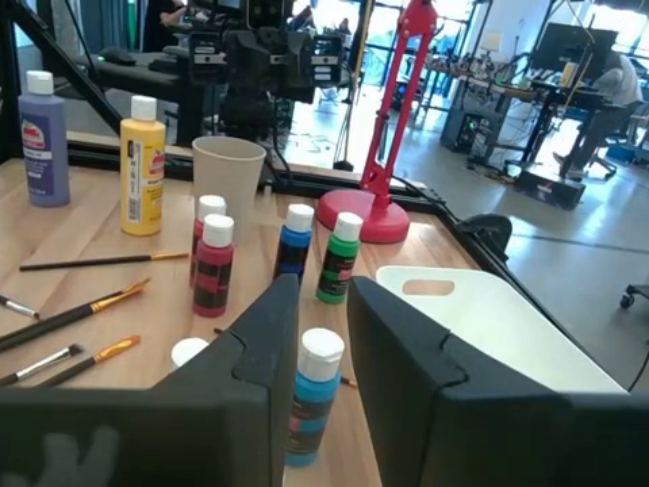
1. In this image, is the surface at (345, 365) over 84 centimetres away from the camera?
nope
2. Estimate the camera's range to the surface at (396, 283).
The depth at the surface at (396, 283) is 41.5 centimetres.
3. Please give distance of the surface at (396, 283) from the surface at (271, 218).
The vector from the surface at (396, 283) to the surface at (271, 218) has a length of 29.1 centimetres.
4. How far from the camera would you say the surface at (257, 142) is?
The picture puts the surface at (257, 142) at a depth of 71.8 centimetres.
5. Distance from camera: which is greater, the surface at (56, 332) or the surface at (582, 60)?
Of the surface at (56, 332) and the surface at (582, 60), the more distant from the viewpoint is the surface at (582, 60).
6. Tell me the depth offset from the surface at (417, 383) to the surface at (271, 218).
The distance from the camera to the surface at (271, 218) exceeds that to the surface at (417, 383) by 58.5 centimetres.
